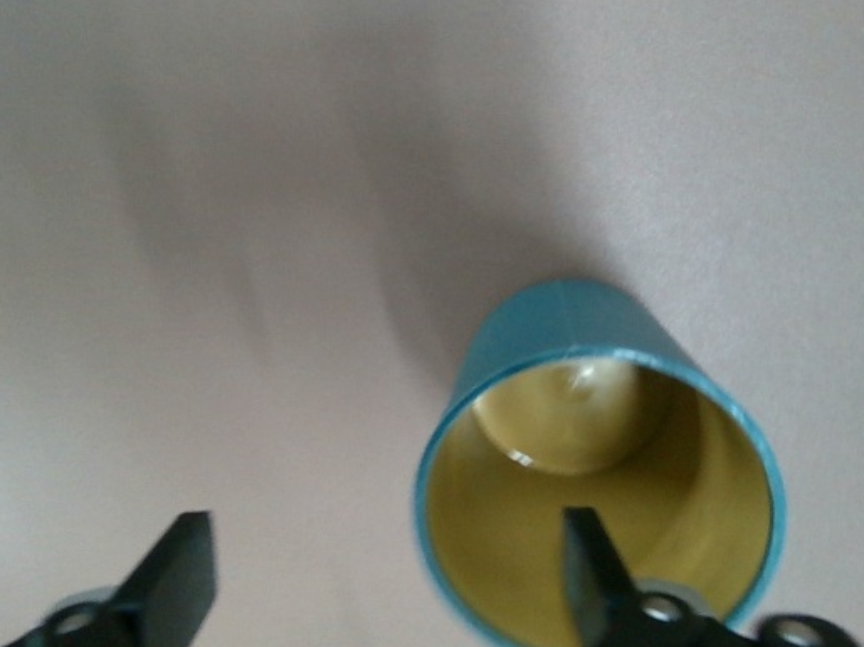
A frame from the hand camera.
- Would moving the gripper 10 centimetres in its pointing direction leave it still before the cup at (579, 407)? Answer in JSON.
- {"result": false}
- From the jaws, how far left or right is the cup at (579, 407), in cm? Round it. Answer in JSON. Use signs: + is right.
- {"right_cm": 6}
